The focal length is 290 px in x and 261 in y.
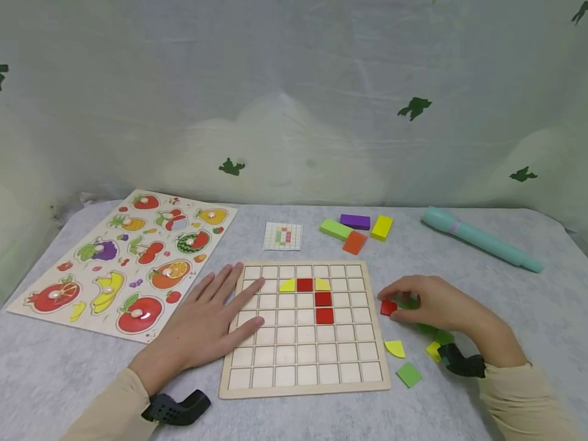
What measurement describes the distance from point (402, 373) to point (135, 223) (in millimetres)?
532

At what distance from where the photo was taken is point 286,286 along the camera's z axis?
1.592 feet

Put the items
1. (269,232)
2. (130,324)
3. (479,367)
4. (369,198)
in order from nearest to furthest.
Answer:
(479,367)
(130,324)
(269,232)
(369,198)

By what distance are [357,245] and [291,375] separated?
26.8cm

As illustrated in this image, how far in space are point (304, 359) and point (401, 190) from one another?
418 mm

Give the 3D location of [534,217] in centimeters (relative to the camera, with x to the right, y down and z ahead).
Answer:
(54.7, -0.8, 61.7)

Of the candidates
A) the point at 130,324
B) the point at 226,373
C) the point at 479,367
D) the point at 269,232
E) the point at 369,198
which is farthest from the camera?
the point at 369,198

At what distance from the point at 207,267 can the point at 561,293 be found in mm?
620

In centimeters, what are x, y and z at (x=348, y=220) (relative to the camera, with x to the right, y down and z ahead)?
(11.0, 0.0, 58.7)

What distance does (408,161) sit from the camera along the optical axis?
0.55 metres

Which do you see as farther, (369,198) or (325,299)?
(369,198)

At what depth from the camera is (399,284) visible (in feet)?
1.43

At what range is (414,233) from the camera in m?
0.58

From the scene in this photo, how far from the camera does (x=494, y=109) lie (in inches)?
18.32

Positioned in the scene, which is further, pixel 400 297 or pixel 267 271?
pixel 267 271

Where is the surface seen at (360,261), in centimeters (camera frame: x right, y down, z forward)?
(12.1, 8.3, 52.6)

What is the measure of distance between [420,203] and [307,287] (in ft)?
1.17

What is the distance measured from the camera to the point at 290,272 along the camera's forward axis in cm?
50.6

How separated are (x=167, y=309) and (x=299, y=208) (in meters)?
0.31

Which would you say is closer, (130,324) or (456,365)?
(456,365)

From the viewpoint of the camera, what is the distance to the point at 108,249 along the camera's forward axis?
0.54 m

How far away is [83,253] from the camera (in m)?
0.53

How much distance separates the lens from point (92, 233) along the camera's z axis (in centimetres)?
56.6
